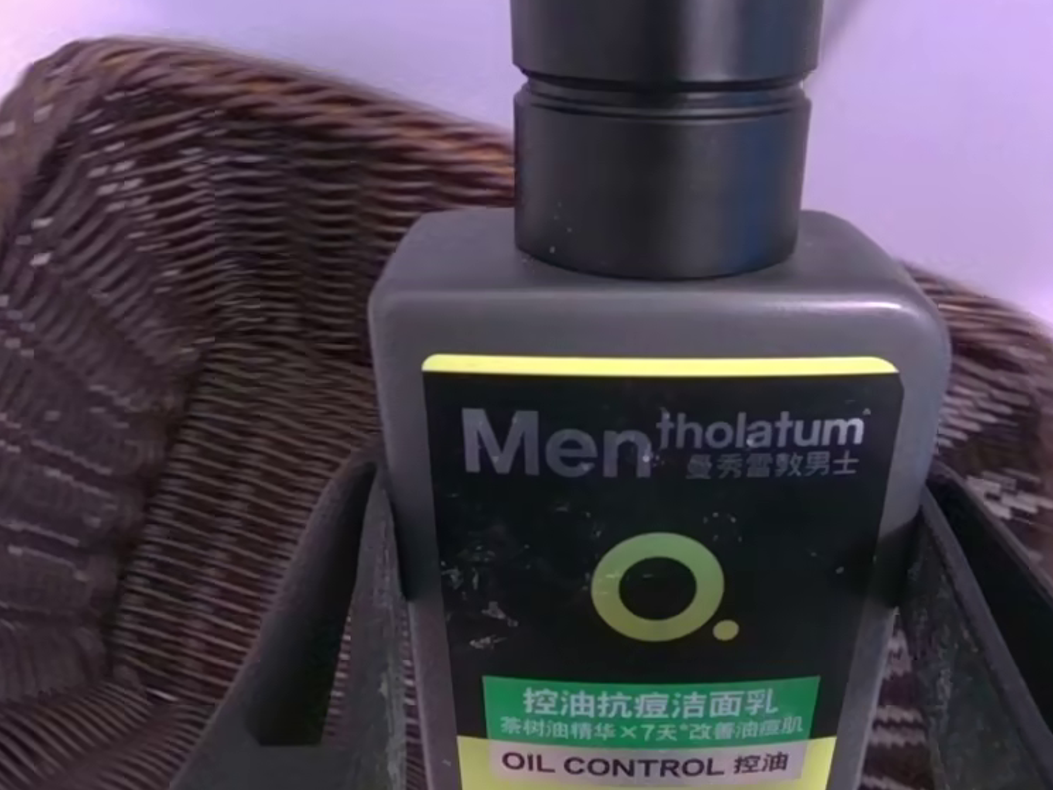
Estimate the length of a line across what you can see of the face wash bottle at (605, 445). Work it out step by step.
Real size: about 6.6 cm
Edges: (386, 445), (932, 445)
Size in the image = 932 - 386 = 546 px
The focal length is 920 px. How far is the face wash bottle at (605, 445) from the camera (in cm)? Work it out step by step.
Depth = focal length * real size / size in the image = 920 * 6.6 / 546 = 11.1 cm
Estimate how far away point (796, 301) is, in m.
0.103
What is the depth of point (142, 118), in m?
0.236
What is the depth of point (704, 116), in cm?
9.9
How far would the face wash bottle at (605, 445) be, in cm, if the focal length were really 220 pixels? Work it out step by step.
Depth = focal length * real size / size in the image = 220 * 6.6 / 546 = 2.7 cm
